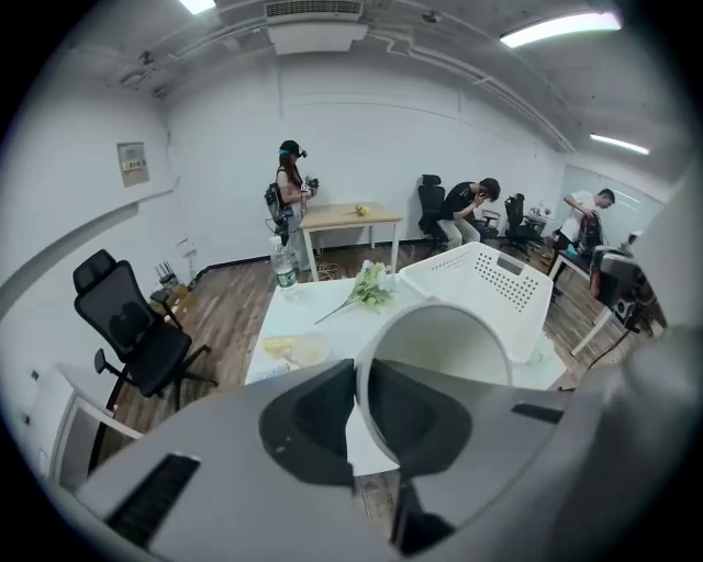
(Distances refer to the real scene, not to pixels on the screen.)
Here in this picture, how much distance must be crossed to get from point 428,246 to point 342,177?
183.6 cm

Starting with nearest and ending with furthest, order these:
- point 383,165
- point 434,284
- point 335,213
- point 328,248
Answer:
point 434,284 → point 335,213 → point 383,165 → point 328,248

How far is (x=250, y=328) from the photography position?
142.6cm

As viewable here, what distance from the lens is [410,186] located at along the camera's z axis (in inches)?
89.53

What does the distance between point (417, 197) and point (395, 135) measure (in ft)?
3.217

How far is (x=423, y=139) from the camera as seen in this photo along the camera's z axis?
74.70 inches

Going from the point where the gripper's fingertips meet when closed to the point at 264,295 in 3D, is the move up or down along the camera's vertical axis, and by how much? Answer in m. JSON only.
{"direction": "down", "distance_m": 0.140}

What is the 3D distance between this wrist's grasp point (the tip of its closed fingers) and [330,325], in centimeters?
38.6

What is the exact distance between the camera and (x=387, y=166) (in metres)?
2.071

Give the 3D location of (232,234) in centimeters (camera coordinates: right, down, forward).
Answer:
(-187.6, -69.6, 216.5)

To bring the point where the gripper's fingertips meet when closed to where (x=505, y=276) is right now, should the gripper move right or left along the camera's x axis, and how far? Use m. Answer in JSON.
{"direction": "right", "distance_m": 0.432}

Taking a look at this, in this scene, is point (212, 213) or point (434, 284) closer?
point (434, 284)

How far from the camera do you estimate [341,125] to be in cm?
168.0

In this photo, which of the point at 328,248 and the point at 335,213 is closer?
the point at 335,213

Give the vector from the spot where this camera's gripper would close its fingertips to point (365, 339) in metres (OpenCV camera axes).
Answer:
(0.021, 0.111, 0.324)

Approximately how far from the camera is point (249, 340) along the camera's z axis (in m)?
1.315

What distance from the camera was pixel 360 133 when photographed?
1771 millimetres

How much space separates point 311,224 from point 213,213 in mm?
1817

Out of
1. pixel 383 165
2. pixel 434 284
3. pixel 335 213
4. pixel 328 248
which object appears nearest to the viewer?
pixel 434 284

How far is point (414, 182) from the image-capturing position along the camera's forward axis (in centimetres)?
225.2

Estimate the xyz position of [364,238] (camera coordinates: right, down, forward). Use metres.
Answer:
(0.156, -0.666, 2.646)

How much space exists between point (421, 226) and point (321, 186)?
5.149ft

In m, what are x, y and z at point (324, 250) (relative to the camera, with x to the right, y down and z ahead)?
(-0.483, -0.465, 2.626)

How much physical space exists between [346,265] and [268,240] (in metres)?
1.285

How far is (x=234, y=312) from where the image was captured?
1597 millimetres

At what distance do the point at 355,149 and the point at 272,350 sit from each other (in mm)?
2458

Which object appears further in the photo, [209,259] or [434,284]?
[209,259]
